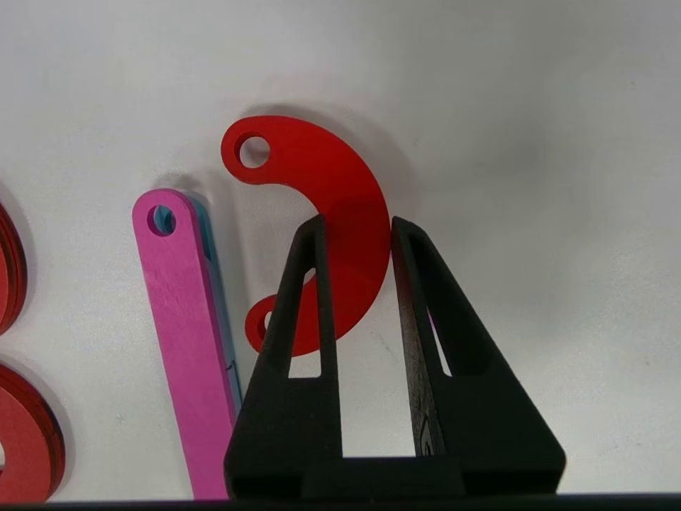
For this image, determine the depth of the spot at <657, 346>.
13.4 centimetres
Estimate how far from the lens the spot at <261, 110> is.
13.4 centimetres
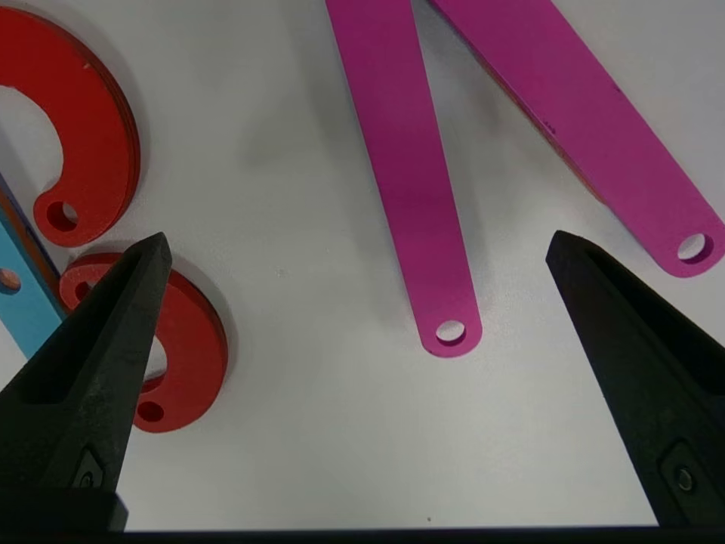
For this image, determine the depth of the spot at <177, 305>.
15.6 centimetres
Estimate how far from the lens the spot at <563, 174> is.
15.1 centimetres
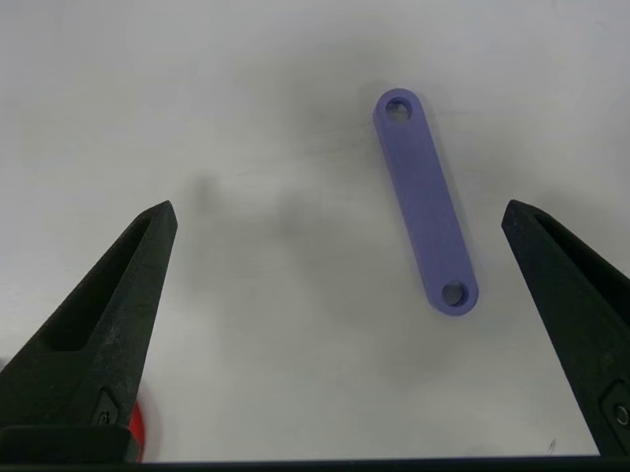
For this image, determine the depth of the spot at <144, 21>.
16.7 centimetres
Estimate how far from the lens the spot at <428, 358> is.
16.2 centimetres
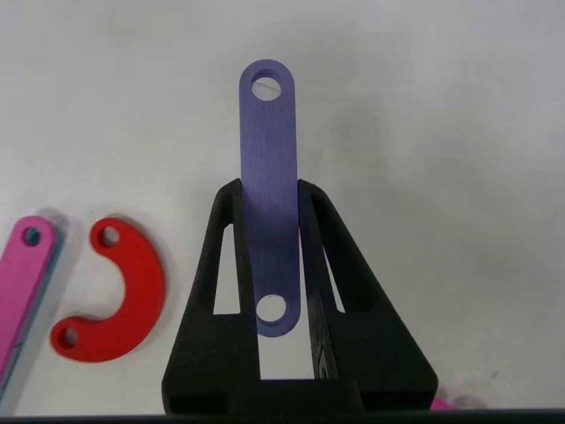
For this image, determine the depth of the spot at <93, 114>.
17.6 centimetres
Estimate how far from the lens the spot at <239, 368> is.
6.8 centimetres
